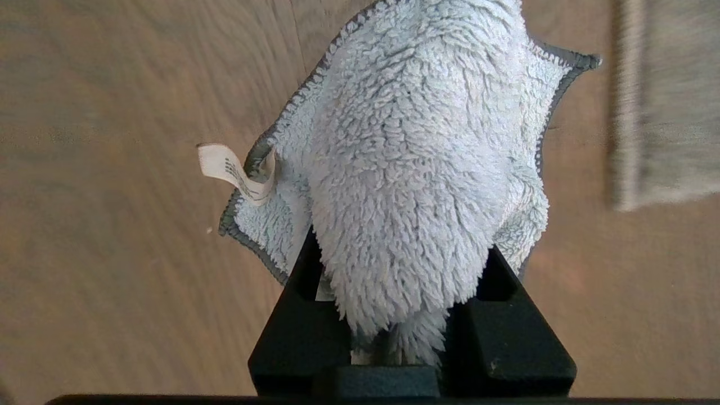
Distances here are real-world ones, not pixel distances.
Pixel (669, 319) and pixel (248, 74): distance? 30.0 centimeters.
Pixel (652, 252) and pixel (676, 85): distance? 10.0 centimeters.
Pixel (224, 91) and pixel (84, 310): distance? 15.9 centimeters.
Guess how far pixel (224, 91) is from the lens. 17.3 centimeters.
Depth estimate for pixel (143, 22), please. 16.1 centimeters.
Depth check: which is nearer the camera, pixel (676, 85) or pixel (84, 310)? Pixel (676, 85).
